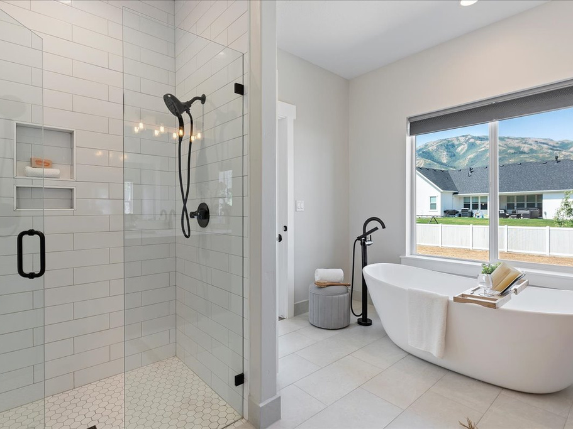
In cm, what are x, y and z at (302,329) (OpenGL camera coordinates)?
(16, -115, -313)

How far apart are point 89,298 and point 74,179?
81cm

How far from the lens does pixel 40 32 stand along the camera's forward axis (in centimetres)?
193

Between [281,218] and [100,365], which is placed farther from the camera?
[281,218]

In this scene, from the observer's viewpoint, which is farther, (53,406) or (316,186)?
(316,186)

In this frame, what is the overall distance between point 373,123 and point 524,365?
282 centimetres

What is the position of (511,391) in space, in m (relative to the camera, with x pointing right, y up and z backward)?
(1.46, -1.16, -2.08)

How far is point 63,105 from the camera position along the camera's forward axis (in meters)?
2.02

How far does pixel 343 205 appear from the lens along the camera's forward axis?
405 cm

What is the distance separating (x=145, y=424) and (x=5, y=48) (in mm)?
1989

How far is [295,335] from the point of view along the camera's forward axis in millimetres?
2993

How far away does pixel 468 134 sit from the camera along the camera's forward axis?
3.29 meters

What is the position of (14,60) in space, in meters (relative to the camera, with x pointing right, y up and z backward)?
(-1.34, 0.76, -1.51)

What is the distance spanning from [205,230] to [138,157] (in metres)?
0.53

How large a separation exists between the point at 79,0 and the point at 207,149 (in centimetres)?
142

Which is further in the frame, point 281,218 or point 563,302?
point 281,218

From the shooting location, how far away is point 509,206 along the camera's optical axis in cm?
302

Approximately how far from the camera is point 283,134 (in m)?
3.35

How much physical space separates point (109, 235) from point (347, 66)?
317cm

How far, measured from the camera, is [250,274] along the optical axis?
1.76 meters

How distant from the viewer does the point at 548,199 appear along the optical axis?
280cm

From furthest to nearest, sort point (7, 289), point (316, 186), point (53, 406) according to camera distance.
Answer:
point (316, 186) > point (53, 406) > point (7, 289)

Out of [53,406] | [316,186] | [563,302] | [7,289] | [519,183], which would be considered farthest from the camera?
[316,186]
